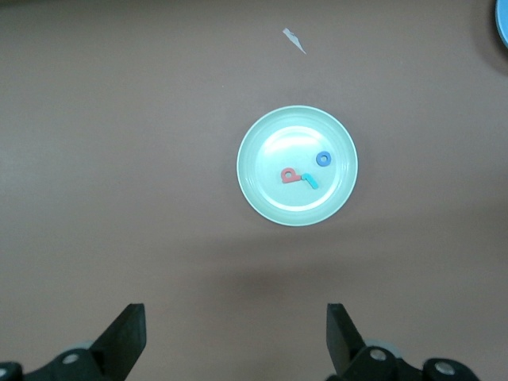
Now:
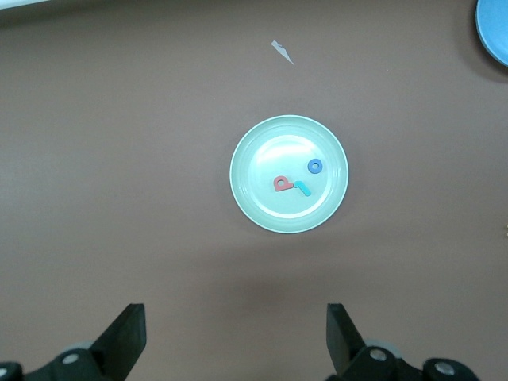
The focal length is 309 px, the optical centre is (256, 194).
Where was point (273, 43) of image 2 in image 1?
[285, 30]
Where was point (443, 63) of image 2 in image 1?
[459, 56]
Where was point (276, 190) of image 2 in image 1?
[283, 182]
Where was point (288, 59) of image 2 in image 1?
[300, 48]
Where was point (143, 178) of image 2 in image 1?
[148, 165]
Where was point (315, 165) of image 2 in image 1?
[324, 158]
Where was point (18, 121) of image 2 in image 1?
[21, 103]
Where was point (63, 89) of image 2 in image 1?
[68, 72]
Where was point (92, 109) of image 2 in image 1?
[97, 93]
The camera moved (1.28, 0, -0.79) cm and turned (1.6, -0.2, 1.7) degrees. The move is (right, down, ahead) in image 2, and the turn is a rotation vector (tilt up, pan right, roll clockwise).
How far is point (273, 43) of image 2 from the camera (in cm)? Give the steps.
In image 1: (285, 30)
Lens distortion: small
Without the rotation = (285, 30) rotated by (-1.6, 0.2, -1.7) degrees = (281, 40)
Disparity in x = 281 - 273 = 8 px, too small to triangulate
Estimated depth: about 53.3 cm
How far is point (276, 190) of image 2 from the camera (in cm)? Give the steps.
In image 1: (283, 182)
Lens distortion: small
Without the rotation = (283, 182) rotated by (-1.6, 0.2, -1.7) degrees = (284, 190)
Disparity in x = 284 - 276 = 8 px, too small to triangulate
Estimated depth: about 53.4 cm
